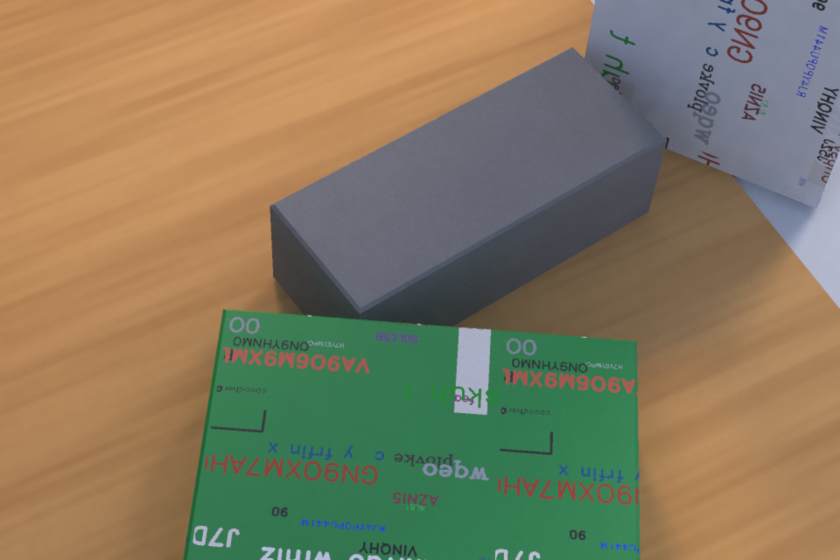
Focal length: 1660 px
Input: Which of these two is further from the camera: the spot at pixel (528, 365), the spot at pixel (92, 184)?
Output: the spot at pixel (92, 184)
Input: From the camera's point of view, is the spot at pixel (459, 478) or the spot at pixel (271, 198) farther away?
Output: the spot at pixel (271, 198)
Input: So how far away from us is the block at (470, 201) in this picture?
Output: 0.35 meters
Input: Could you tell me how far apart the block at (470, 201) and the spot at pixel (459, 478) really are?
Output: 0.07 meters
